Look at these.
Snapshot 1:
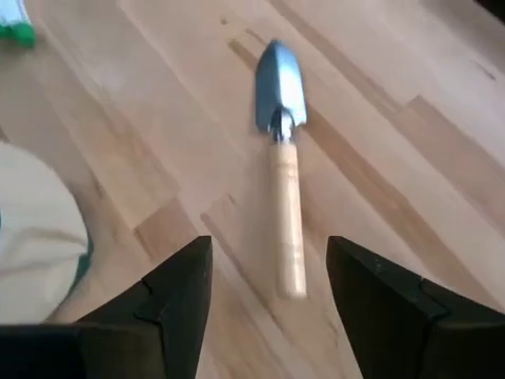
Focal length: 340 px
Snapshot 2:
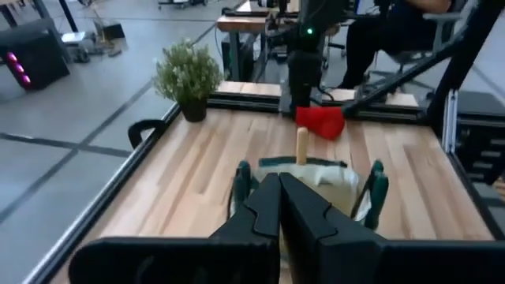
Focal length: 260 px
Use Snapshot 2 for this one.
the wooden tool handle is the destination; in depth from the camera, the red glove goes closer
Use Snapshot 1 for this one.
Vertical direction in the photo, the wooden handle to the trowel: up.
